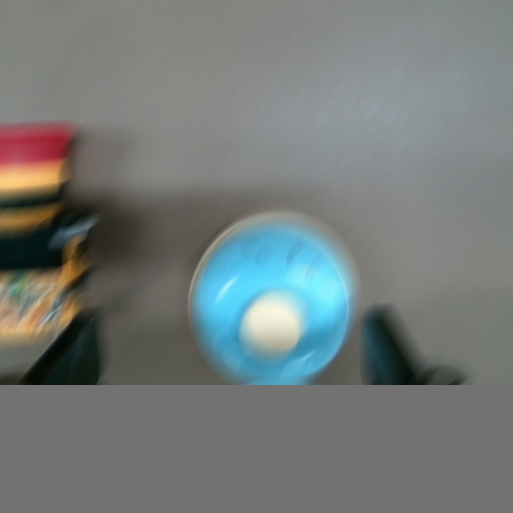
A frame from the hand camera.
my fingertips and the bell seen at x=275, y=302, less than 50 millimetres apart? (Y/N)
Y.
